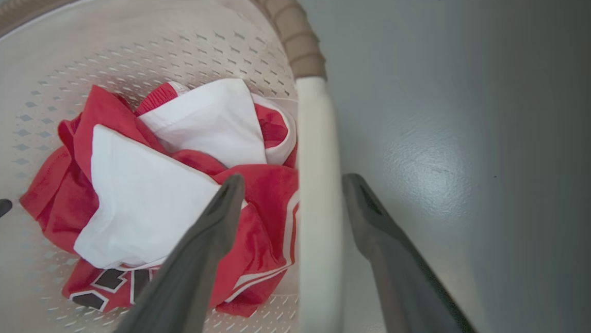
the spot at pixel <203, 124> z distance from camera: 0.197m
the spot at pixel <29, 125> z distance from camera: 0.196m
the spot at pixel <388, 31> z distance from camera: 0.206m
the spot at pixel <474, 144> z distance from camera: 0.204m
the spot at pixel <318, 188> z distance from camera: 0.076m
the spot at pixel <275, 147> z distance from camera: 0.205m
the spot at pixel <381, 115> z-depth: 0.219m
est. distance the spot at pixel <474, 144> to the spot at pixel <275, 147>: 0.160m
